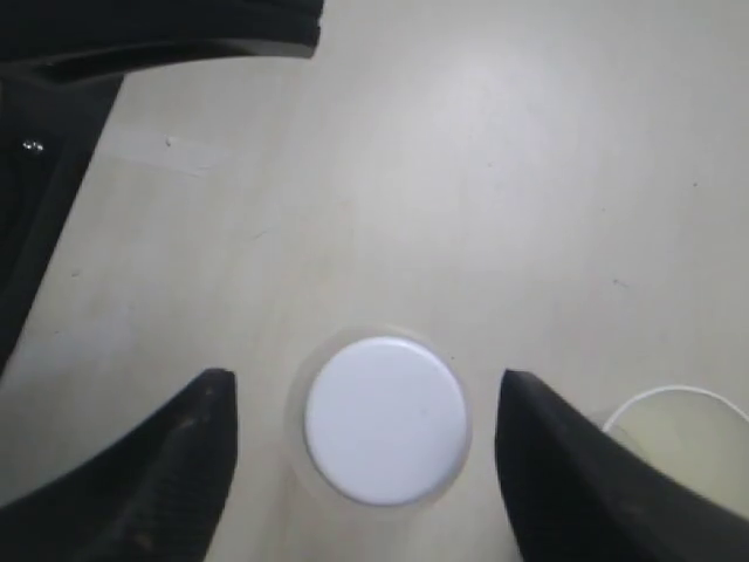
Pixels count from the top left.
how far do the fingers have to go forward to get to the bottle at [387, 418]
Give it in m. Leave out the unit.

0.016

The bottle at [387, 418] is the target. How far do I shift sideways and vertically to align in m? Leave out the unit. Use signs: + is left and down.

[-0.004, +0.013]

